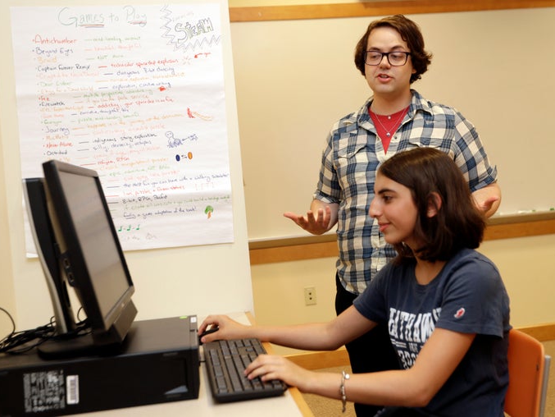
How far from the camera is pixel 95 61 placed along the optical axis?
2.00 m

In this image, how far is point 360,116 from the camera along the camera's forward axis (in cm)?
204

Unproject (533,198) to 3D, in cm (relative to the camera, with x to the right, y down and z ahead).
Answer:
(163, -7, 370)

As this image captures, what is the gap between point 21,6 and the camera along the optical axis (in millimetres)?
1959

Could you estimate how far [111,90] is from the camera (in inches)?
79.3

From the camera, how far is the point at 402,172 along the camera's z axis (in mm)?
1332

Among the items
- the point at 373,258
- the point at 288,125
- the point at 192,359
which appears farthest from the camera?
the point at 288,125

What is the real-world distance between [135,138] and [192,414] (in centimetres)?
114

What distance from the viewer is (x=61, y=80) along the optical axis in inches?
78.0

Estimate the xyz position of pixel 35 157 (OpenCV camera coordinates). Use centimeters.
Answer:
(-82, -17, 196)

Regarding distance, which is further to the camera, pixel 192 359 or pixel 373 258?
pixel 373 258

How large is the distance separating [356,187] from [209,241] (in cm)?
55

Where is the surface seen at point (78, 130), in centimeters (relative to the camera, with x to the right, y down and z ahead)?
(-68, -26, 199)

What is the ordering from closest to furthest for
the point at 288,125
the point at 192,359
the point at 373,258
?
1. the point at 192,359
2. the point at 373,258
3. the point at 288,125

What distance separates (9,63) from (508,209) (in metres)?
2.97

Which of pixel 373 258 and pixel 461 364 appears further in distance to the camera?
pixel 373 258

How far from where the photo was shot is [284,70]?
3400mm

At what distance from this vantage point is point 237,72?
337cm

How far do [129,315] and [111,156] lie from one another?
0.74 meters

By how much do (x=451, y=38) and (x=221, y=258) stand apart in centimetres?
229

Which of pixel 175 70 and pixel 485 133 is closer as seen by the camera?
pixel 175 70

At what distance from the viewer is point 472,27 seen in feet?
11.7

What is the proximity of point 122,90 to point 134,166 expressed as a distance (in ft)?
0.87
